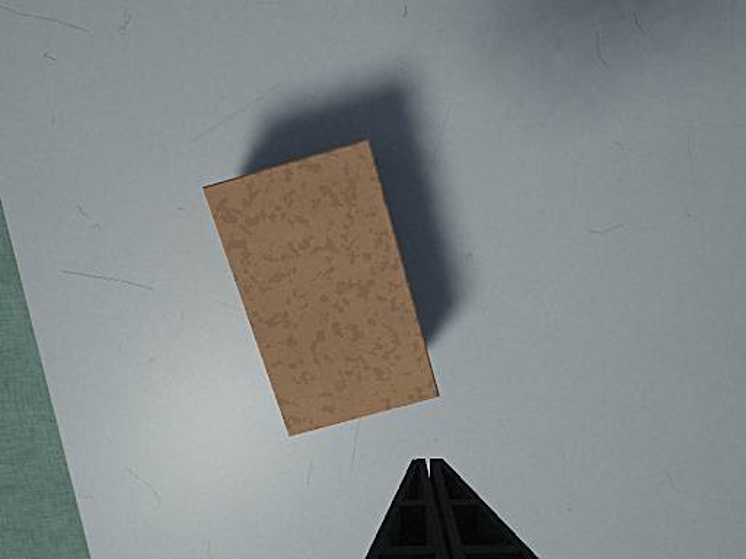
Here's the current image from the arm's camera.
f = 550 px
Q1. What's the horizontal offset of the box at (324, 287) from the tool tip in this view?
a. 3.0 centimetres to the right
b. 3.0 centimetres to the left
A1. b.

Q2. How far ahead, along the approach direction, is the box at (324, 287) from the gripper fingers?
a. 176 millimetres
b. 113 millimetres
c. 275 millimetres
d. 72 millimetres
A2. b.

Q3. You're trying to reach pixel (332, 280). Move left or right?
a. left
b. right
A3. a.

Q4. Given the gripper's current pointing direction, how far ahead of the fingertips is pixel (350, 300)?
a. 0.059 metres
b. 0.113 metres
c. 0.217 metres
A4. b.

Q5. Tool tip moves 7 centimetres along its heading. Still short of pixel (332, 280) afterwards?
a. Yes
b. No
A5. a.

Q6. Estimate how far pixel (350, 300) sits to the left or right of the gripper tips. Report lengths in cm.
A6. 2.0 centimetres to the left

